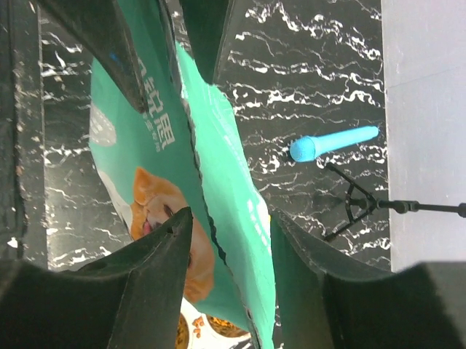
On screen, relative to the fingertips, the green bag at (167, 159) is higher.
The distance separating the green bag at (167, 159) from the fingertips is 6.0 cm.
